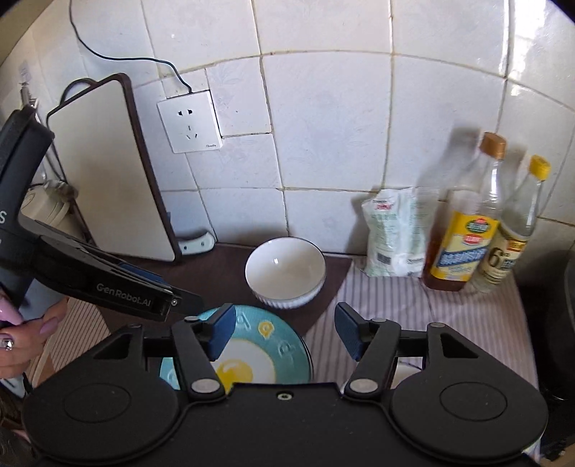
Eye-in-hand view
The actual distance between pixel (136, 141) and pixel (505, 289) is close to 663 mm.
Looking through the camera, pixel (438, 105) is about 247 mm away.
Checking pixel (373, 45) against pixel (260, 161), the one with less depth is pixel (373, 45).
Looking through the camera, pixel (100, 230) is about 495 mm away.
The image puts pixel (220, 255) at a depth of 474 mm.
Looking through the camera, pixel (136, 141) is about 345 mm away.
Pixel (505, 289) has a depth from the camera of 362 mm.
